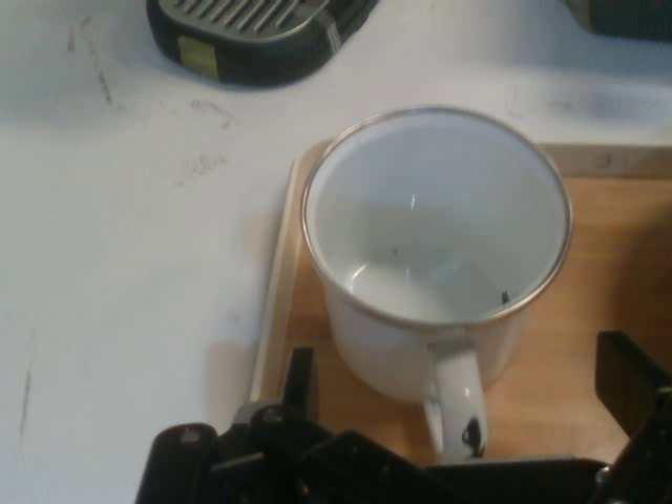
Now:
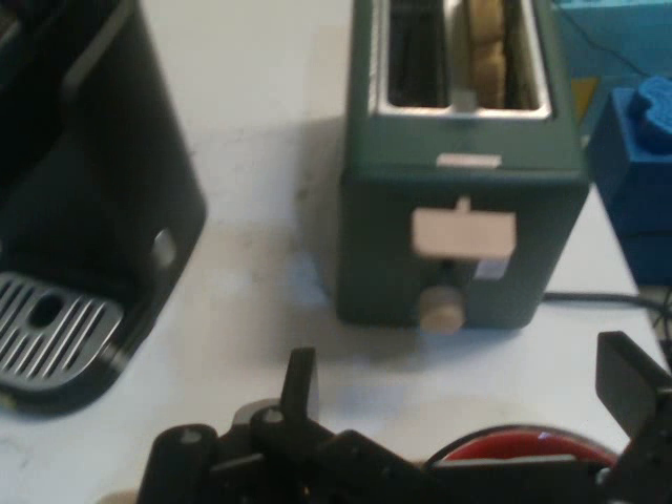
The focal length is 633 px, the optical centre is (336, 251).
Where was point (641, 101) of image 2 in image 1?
out of view
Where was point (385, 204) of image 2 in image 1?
out of view
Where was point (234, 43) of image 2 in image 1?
out of view
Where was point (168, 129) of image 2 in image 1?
out of view
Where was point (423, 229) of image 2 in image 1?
out of view
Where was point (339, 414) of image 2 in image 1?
[593, 115]
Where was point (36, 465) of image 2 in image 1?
[238, 128]
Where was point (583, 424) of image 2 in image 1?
out of view
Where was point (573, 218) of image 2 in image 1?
out of view
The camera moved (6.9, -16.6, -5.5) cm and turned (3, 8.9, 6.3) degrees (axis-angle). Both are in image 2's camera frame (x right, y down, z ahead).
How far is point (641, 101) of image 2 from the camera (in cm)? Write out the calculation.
Same point in image 1: out of view, so can't triangulate
Estimated depth ≈ 89.2 cm
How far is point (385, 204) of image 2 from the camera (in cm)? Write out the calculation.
Same point in image 1: out of view, so can't triangulate
Estimated depth ≈ 32.6 cm
